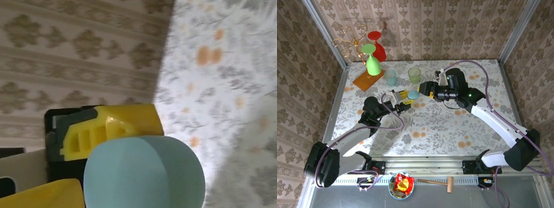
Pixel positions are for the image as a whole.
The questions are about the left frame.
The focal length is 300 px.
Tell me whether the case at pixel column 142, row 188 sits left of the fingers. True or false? true
